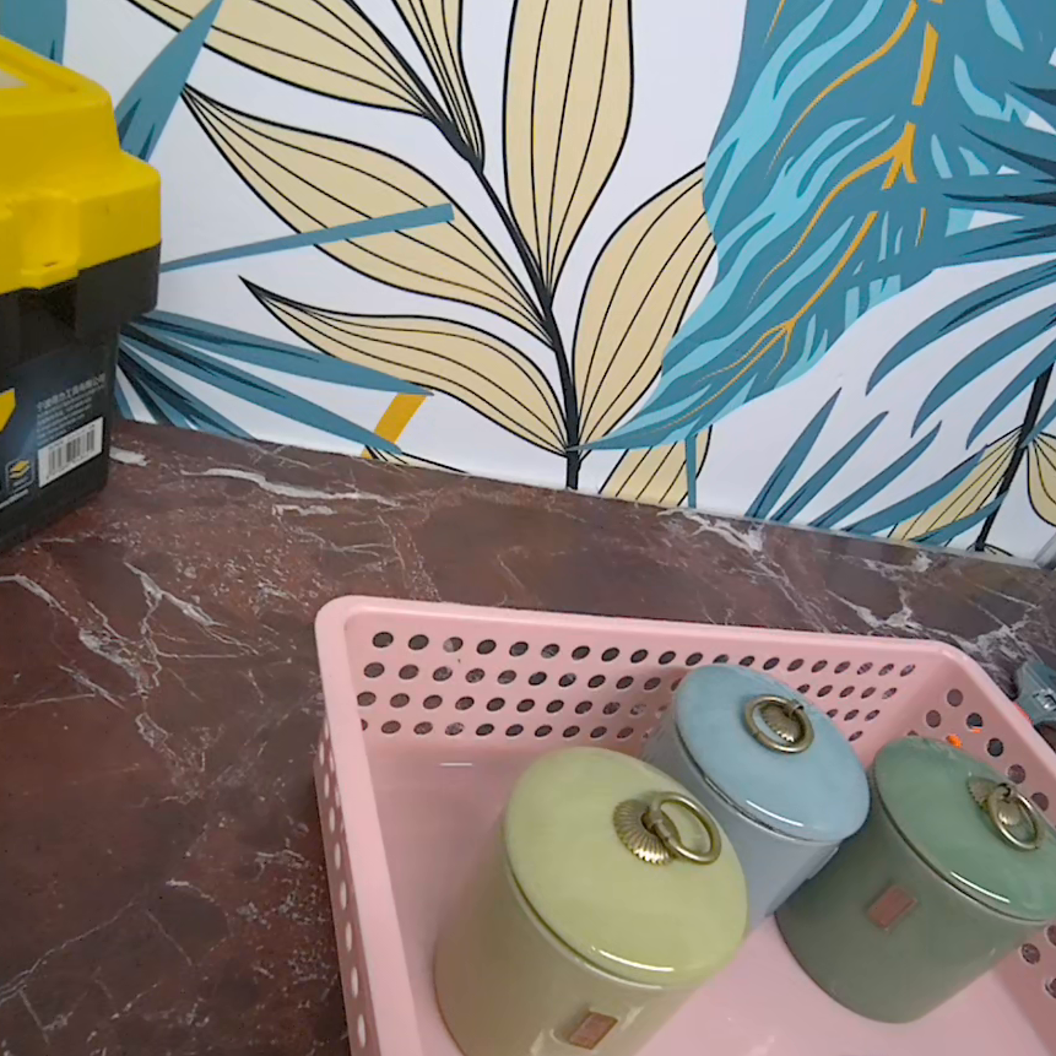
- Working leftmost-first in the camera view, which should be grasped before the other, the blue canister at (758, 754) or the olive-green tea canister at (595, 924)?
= the olive-green tea canister
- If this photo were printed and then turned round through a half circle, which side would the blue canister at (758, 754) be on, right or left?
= left
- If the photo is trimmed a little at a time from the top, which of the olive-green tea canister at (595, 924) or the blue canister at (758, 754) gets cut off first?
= the blue canister
